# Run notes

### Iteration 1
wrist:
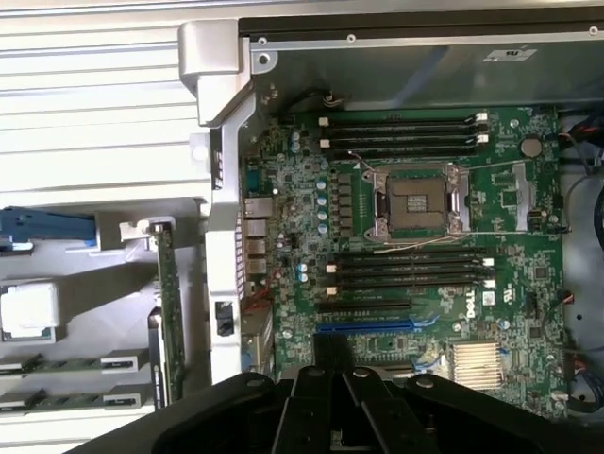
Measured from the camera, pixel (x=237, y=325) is 21.0 centimeters away.
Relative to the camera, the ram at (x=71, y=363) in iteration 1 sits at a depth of 36.6 centimeters.

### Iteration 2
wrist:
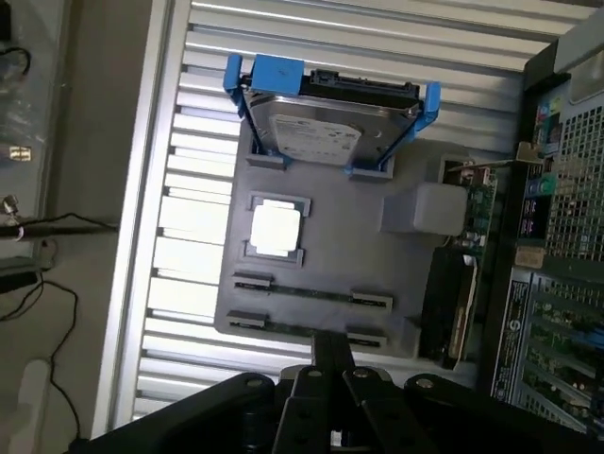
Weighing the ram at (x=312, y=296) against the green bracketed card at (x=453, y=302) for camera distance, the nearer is the green bracketed card.
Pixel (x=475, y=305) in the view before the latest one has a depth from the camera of 35.9 centimeters.

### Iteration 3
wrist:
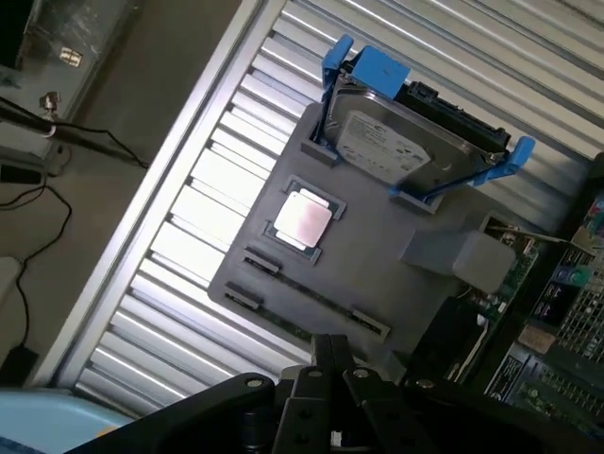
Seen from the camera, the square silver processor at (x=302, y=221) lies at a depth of 33.1 centimeters.
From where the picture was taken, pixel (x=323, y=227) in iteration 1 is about 35.2 centimeters away.

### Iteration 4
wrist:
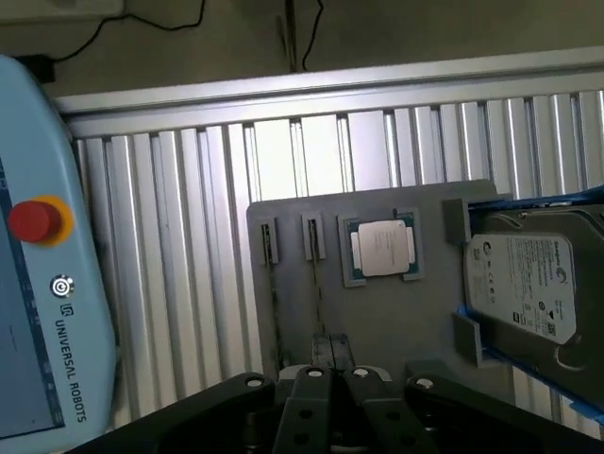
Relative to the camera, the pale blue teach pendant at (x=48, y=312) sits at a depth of 27.5 centimeters.
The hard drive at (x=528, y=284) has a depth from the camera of 21.9 centimeters.

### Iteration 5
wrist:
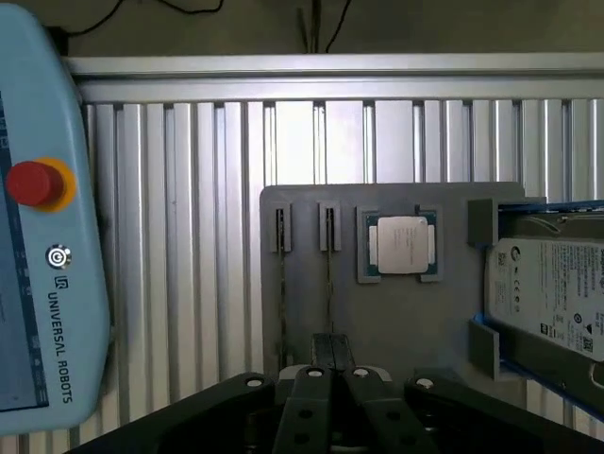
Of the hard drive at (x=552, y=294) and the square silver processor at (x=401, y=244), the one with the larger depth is the square silver processor.
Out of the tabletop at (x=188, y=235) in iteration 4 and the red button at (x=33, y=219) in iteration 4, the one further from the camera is the tabletop.

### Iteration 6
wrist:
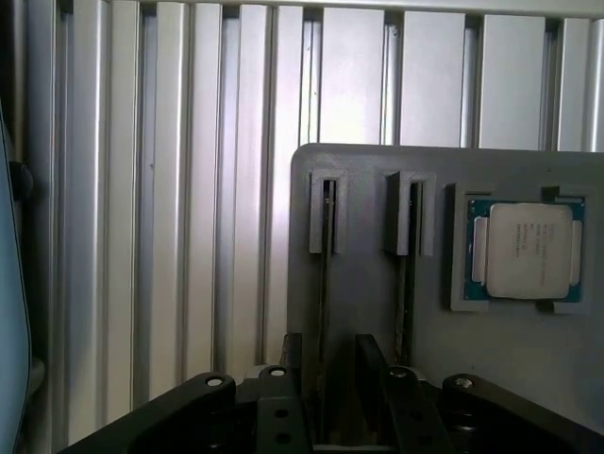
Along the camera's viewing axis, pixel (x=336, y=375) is 17.7 centimeters out.
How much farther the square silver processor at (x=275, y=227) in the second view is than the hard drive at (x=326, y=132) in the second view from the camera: 8.6 centimeters.
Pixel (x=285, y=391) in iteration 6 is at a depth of 9.7 centimeters.
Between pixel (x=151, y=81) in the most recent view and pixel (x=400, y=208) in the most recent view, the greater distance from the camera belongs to pixel (x=151, y=81) in the most recent view.
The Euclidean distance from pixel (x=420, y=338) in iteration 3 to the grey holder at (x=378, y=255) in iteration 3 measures 8.6 centimeters.
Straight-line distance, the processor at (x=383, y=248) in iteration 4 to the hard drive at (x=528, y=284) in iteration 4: 10.4 centimeters.
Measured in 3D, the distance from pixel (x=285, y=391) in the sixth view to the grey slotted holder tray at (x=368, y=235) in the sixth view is 9.6 centimeters.
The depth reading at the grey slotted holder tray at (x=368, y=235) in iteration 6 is 17.6 centimeters.
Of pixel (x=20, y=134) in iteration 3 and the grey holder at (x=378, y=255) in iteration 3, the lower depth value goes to the grey holder at (x=378, y=255) in iteration 3.
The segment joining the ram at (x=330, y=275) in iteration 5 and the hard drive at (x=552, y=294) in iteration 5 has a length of 14.4 centimeters.
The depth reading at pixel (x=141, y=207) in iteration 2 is 36.5 centimeters.
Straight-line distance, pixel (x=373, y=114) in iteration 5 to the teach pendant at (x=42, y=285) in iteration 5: 27.6 centimeters.
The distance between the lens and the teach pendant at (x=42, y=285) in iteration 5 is 25.7 centimeters.
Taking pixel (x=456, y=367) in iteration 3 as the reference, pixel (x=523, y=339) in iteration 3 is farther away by 5.1 centimeters.
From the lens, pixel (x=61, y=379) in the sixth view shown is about 18.4 centimeters away.
